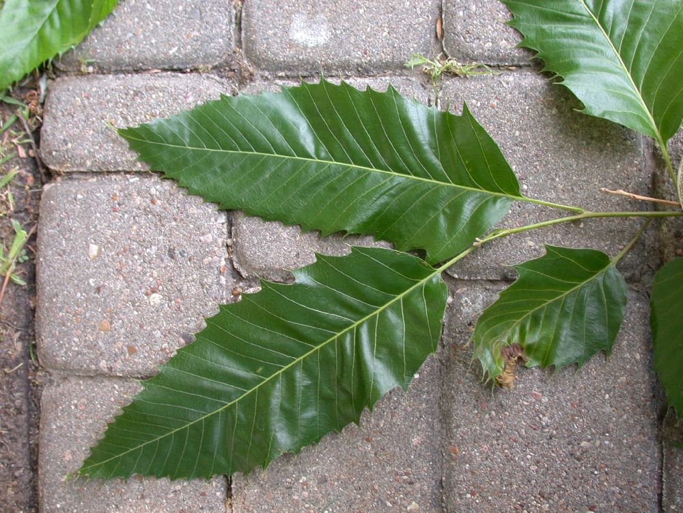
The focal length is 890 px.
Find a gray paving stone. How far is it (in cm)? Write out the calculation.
Pixel: (556, 172)
Edges: (490, 77), (630, 278)
Size in pixels = √((630 - 490)² + (278 - 77)²) = 245 px
True size ≈ 14.6 cm
Depth = focal length · true size / size in pixels = 890 · 14.6 / 245 = 53.0 cm
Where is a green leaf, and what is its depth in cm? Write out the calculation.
Pixel: (340, 165)
Edges: (119, 132), (518, 189)
Size in pixels = √((518 - 119)² + (189 - 132)²) = 403 px
True size ≈ 23.2 cm
Depth = focal length · true size / size in pixels = 890 · 23.2 / 403 = 51.2 cm
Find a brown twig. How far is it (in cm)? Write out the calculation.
Pixel: (638, 197)
Edges: (600, 189), (679, 204)
Size in pixels = √((679 - 600)² + (204 - 189)²) = 80 px
True size ≈ 4.7 cm
Depth = focal length · true size / size in pixels = 890 · 4.7 / 80 = 52.3 cm
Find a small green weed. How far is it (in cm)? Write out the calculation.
Pixel: (447, 67)
Edges: (406, 63), (498, 72)
Size in pixels = √((498 - 406)² + (72 - 63)²) = 92 px
True size ≈ 5.6 cm
Depth = focal length · true size / size in pixels = 890 · 5.6 / 92 = 54.2 cm
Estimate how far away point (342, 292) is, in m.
0.501
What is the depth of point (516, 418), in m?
0.525
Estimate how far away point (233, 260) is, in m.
0.532
